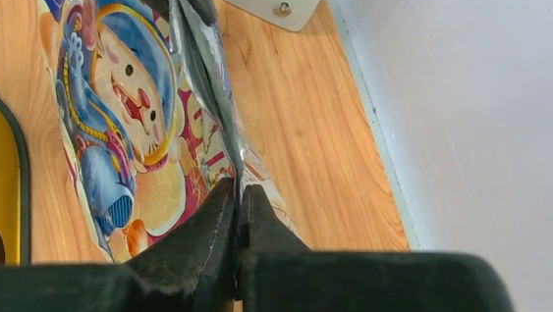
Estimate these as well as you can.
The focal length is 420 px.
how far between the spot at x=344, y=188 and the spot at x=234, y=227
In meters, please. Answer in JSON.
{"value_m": 0.398}
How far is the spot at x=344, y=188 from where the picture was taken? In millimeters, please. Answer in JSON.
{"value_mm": 492}
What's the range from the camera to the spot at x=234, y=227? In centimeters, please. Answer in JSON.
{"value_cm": 10.4}
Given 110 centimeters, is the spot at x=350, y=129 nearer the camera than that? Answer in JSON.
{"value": true}
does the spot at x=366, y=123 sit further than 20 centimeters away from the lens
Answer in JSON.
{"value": true}
